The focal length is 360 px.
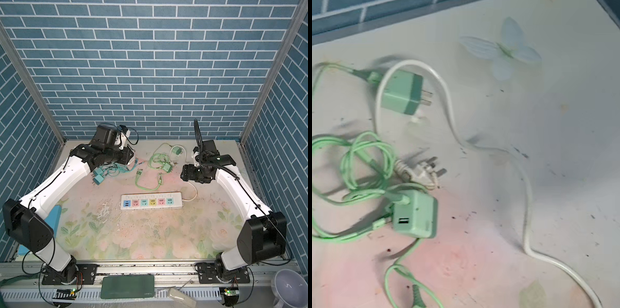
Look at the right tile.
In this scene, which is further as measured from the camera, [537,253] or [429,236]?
[537,253]

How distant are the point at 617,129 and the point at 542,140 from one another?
0.12 meters

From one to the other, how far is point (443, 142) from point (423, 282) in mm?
167

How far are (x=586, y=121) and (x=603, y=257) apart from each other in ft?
0.58

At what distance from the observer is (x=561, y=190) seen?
1.667ft

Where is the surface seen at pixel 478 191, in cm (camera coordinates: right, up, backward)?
(1.1, -4.3, -45.3)

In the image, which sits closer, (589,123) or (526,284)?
(526,284)

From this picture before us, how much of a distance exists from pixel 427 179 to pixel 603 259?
0.23 meters

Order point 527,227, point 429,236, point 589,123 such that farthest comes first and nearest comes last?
point 589,123
point 527,227
point 429,236

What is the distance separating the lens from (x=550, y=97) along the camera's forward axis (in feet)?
1.89

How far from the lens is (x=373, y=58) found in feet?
1.57

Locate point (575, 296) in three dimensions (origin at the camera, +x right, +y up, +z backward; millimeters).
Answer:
(113, -149, -444)

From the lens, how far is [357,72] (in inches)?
17.57

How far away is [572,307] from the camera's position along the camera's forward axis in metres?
0.44

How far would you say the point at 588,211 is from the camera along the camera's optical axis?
1.674ft

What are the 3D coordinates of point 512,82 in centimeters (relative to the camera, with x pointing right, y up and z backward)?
(5.1, 8.6, -56.1)

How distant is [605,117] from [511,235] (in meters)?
0.23

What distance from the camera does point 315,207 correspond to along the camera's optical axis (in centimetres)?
35.1

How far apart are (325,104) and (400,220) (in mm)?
168

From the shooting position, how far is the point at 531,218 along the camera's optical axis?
18.42 inches

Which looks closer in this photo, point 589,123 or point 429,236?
point 429,236

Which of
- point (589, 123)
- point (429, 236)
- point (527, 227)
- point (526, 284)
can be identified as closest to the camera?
point (429, 236)

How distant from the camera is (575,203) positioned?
507 millimetres
